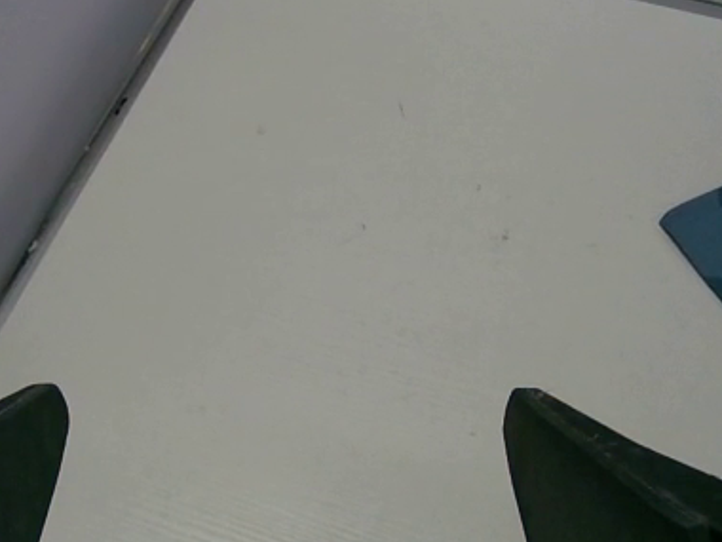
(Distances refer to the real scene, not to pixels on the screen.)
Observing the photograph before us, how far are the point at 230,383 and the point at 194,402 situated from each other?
2.4 centimetres

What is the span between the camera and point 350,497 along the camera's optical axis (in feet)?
1.322

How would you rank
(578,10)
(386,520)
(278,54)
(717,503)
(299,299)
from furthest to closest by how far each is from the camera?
(578,10) → (278,54) → (299,299) → (386,520) → (717,503)

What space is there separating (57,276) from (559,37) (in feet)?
1.425

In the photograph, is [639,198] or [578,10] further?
[578,10]

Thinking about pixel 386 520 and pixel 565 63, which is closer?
pixel 386 520

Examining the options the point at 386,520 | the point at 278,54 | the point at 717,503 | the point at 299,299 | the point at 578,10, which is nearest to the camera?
the point at 717,503

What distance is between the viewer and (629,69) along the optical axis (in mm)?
608

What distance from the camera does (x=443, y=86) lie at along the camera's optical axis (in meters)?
0.584

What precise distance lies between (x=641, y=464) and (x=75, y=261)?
43.6 cm

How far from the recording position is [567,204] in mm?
528

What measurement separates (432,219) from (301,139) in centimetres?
11.4

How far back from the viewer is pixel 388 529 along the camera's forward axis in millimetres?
395

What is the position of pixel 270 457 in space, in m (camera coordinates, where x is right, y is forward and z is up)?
(-0.051, 0.412, -0.105)

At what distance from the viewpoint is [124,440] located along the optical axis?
0.410 metres

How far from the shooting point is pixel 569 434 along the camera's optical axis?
114 mm

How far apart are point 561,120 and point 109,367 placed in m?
0.371

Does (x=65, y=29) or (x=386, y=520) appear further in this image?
(x=65, y=29)

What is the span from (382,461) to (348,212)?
0.176 metres

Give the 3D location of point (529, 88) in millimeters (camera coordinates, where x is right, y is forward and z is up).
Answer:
(128, 588, 139)

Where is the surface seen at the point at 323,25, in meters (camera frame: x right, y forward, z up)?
(-0.031, 0.613, 0.198)

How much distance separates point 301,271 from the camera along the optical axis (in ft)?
1.582

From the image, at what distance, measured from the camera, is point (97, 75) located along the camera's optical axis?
21.96 inches
